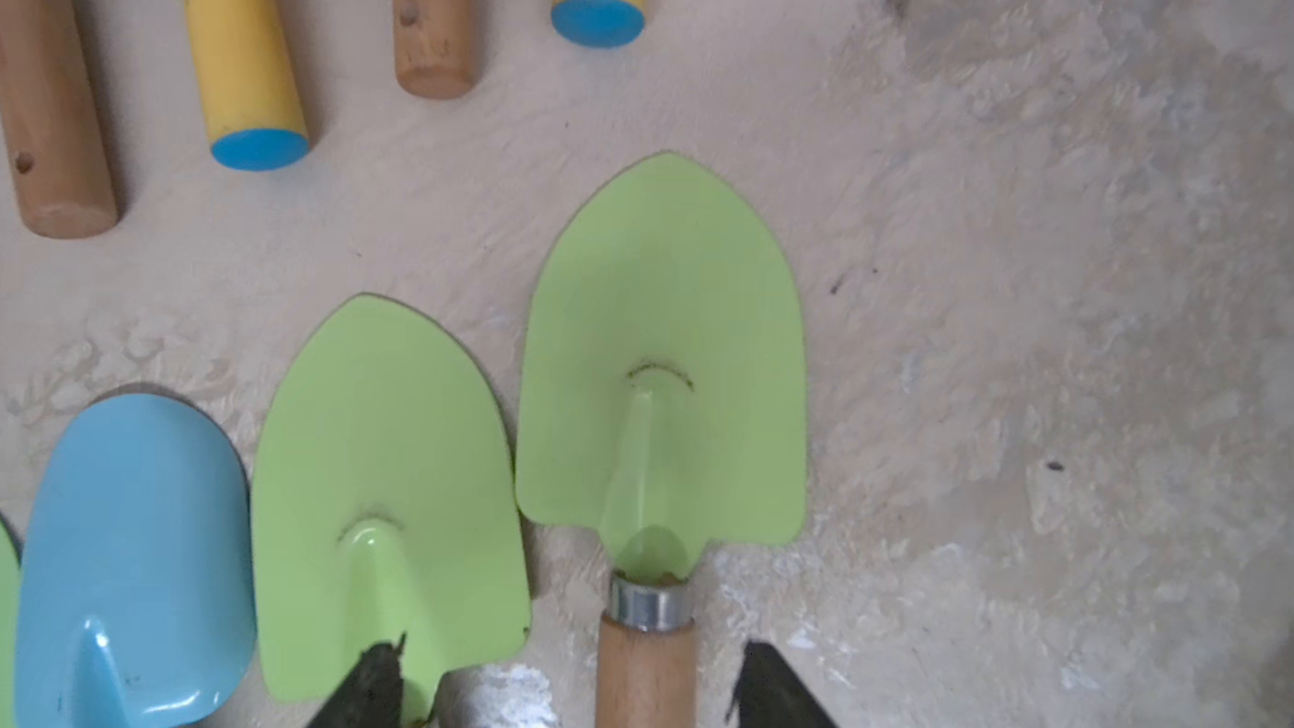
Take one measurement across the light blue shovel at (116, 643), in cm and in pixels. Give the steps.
Physical size ≈ 6.5 cm
Opposite edges: (17, 638), (252, 651)
Size in the image = sqrt((252 - 17)^2 + (651 - 638)^2) = 235 px
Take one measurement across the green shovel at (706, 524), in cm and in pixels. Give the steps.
Physical size ≈ 5.9 cm
Opposite edges: (556, 524), (801, 524)
Size in the image = 801 - 556 = 245 px
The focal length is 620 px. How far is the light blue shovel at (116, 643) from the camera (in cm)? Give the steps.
Distance from the camera = focal length * physical size / size in the image = 620 * 6.5 / 235 = 17.1 cm
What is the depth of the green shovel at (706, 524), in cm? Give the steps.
Distance from the camera = focal length * physical size / size in the image = 620 * 5.9 / 245 = 14.9 cm
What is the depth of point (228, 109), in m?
0.17
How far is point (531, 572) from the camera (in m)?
0.17
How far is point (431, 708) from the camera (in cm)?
15.2
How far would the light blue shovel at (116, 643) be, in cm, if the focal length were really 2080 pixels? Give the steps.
Distance from the camera = focal length * physical size / size in the image = 2080 * 6.5 / 235 = 57.5 cm
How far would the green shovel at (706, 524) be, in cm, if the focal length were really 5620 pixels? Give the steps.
Distance from the camera = focal length * physical size / size in the image = 5620 * 5.9 / 245 = 135.3 cm
